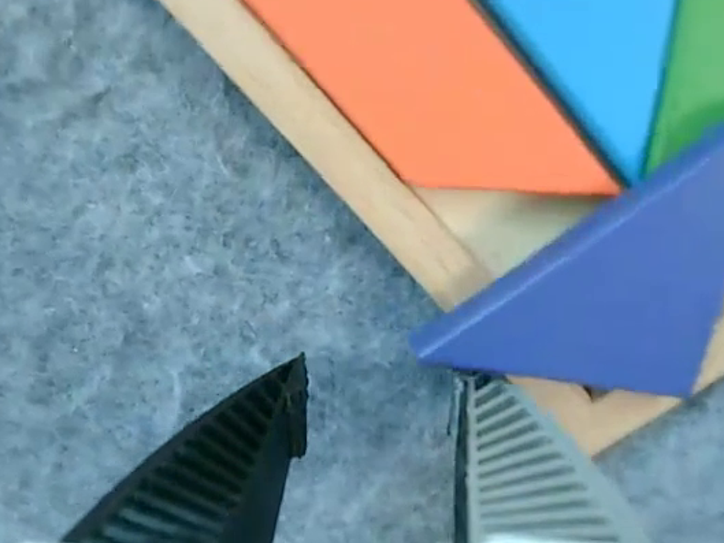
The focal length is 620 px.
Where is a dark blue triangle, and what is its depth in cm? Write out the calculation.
Pixel: (616, 307)
Edge pixels: (586, 221), (694, 380)
Span in the image = √((694 − 586)² + (380 − 221)²) = 192 px
True span ≈ 3.5 cm
Distance from the camera = focal length × true span ÷ span in the image = 620 × 3.5 ÷ 192 = 11.3 cm
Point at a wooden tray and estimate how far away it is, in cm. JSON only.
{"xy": [457, 238], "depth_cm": 11.9}
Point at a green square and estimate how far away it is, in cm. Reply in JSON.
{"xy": [716, 74], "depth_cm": 10.1}
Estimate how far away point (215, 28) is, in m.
0.106
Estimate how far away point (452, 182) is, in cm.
11.0
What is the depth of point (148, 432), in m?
0.140
